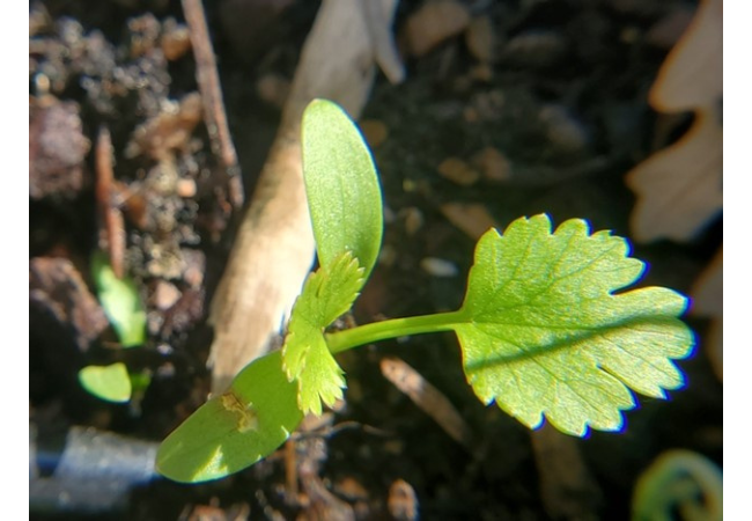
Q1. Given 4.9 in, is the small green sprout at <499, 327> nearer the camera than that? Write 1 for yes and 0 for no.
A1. 1

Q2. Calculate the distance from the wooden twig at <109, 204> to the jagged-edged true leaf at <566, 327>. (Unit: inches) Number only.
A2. 1.6

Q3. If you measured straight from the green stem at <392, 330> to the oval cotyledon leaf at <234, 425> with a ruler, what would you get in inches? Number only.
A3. 0.5

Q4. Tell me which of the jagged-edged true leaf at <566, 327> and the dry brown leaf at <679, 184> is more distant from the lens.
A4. dry brown leaf

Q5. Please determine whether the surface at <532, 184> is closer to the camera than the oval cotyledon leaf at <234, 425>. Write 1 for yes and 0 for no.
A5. 0

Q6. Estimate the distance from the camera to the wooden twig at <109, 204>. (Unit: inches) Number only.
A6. 3.7

